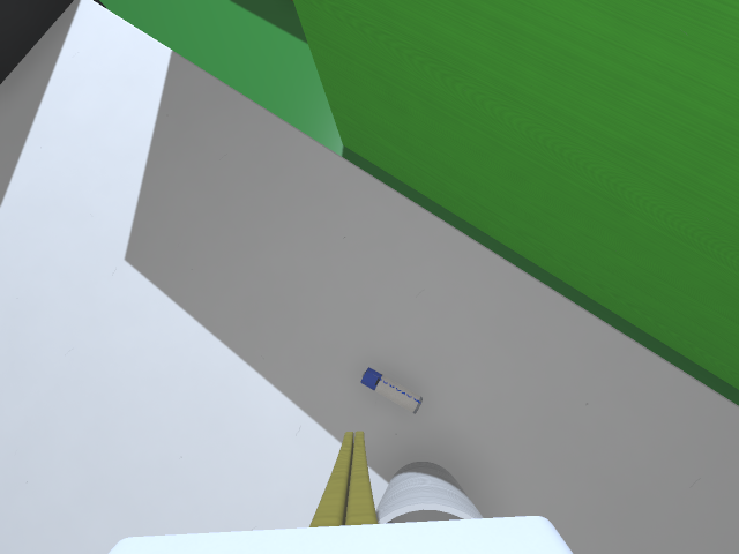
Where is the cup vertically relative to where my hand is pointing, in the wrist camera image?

Down: 46 mm.

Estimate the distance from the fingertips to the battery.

~103 mm.

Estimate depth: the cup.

~183 mm.

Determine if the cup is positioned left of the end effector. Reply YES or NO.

NO.

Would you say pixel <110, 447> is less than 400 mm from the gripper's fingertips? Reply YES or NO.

YES.

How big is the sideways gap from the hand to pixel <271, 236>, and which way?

Left: 84 mm.

